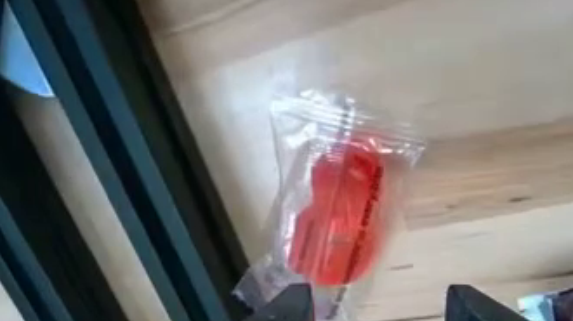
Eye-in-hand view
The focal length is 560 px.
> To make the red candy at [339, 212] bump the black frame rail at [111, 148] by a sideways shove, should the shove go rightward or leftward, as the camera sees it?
Leftward
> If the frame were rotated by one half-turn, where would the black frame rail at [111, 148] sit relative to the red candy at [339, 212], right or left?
Right
